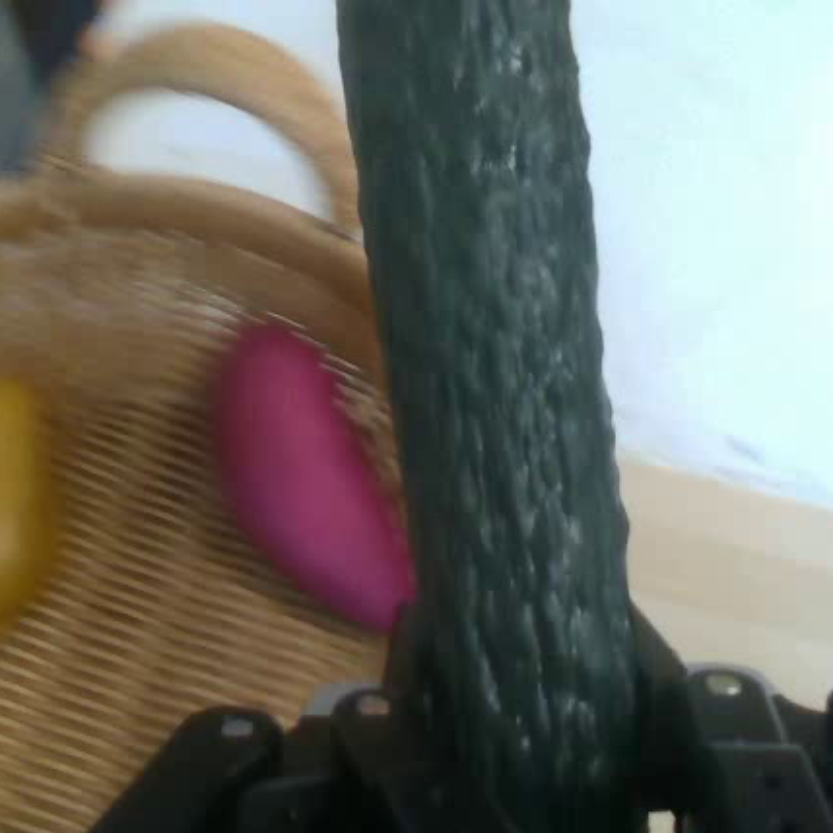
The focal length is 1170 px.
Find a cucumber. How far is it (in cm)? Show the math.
Location: (468, 134)
Edge pixels: (398, 430), (608, 404)
Size in the image = √((608 - 398)² + (430 - 404)²) = 212 px
Physical size ≈ 2.6 cm
Depth = focal length × physical size / size in the image = 1170 × 2.6 / 212 = 14.3 cm
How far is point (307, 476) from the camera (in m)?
0.35
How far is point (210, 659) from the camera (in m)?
0.37
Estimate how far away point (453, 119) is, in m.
0.14
